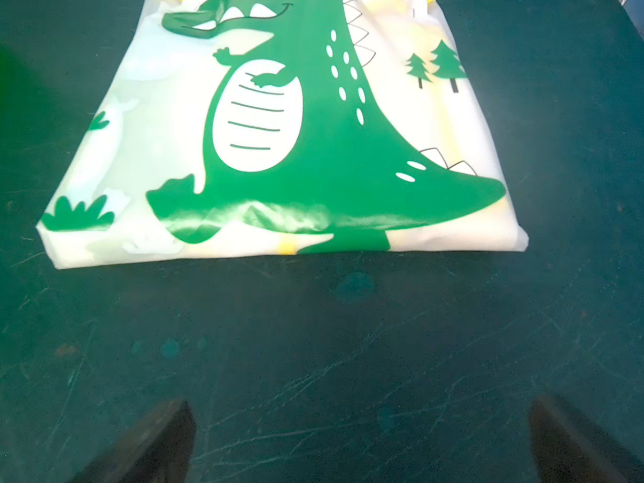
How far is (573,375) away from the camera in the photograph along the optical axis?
0.160 m

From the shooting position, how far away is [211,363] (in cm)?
17.1

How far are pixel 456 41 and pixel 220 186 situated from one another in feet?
0.759

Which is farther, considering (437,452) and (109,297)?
(109,297)

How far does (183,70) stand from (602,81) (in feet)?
0.994

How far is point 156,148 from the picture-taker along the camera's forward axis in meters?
0.187

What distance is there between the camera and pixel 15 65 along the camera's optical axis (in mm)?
279

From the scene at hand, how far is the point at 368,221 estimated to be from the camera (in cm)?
16.8

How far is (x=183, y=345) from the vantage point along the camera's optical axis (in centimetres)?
17.6

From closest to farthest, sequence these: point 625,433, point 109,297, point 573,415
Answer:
point 573,415 → point 625,433 → point 109,297

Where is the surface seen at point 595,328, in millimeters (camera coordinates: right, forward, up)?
(136, 169, -40)

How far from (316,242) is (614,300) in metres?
0.157

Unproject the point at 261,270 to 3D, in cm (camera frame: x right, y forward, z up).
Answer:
(-3.1, 19.2, -1.3)

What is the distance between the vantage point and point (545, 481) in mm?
90

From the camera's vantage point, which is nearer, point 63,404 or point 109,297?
point 63,404

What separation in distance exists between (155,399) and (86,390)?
0.100ft

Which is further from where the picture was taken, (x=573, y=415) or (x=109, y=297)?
(x=109, y=297)

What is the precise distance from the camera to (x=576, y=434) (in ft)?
0.255

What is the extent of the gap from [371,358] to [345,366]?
0.013 meters

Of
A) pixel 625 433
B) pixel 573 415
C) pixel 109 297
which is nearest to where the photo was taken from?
pixel 573 415

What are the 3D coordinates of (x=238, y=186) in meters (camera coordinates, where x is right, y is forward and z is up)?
(-0.039, 0.172, 0.024)

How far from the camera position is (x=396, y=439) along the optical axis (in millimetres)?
152

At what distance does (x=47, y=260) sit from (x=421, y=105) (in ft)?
0.727
